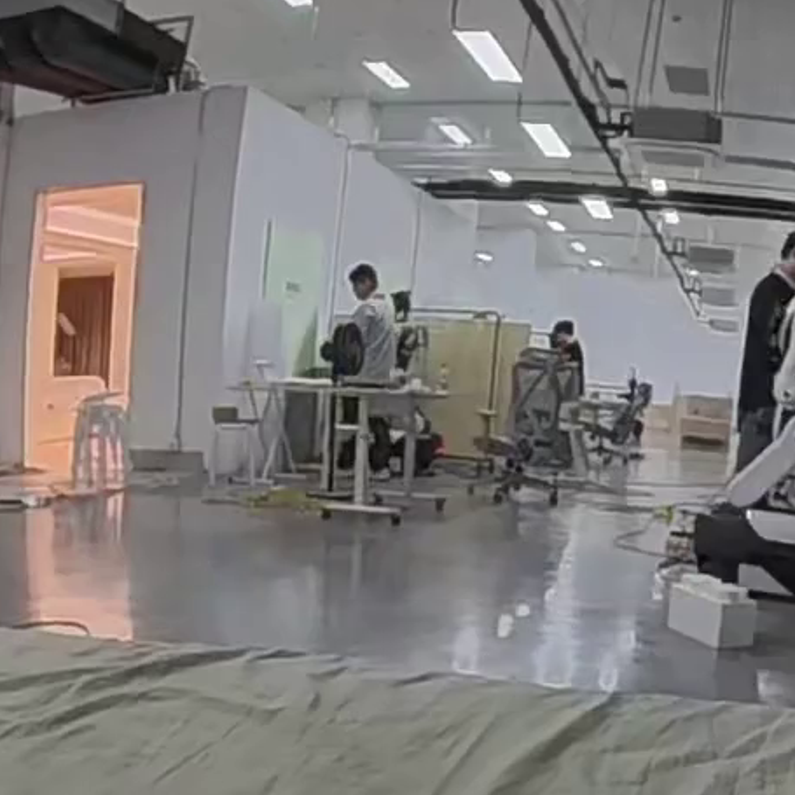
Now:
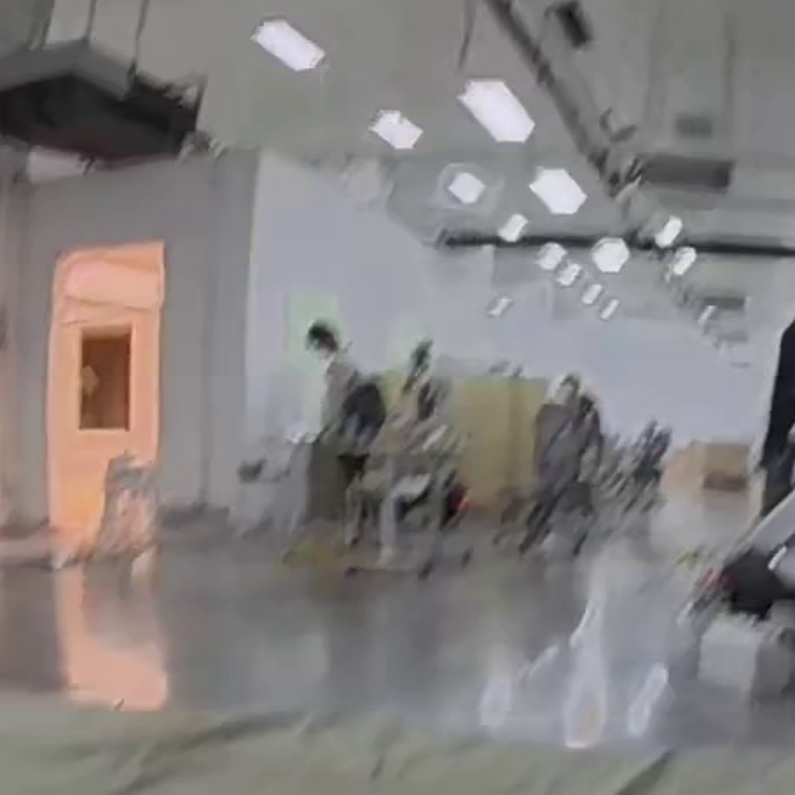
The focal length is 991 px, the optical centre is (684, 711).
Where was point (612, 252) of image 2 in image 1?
[599, 204]
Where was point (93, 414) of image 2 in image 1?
[69, 357]
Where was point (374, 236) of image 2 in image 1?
[360, 180]
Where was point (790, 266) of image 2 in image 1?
[779, 223]
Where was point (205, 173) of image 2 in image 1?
[190, 112]
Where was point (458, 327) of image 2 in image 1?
[441, 275]
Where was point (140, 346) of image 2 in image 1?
[120, 288]
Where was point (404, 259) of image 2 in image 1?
[389, 204]
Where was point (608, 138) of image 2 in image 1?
[599, 89]
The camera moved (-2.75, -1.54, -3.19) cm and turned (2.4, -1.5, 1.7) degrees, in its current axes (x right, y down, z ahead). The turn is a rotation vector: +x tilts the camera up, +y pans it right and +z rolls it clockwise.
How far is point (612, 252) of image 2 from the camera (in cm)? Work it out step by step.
Same point in image 1: (599, 204)
Lens distortion: too large to triangulate
Depth ~ 708.8 cm
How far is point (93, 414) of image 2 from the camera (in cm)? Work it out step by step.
Same point in image 1: (69, 357)
Lens distortion: too large to triangulate
Depth ~ 663.7 cm
